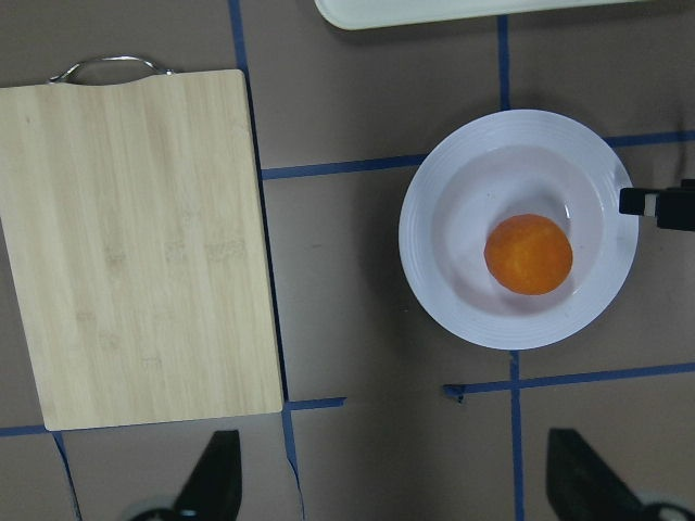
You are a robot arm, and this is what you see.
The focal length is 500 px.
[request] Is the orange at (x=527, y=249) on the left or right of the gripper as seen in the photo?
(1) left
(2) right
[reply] 2
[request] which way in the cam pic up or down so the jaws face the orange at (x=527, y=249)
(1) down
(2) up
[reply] 2
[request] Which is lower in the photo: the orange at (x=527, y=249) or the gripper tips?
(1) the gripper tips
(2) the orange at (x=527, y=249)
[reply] 1
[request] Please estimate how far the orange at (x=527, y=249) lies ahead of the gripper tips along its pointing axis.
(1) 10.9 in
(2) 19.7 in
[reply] 1
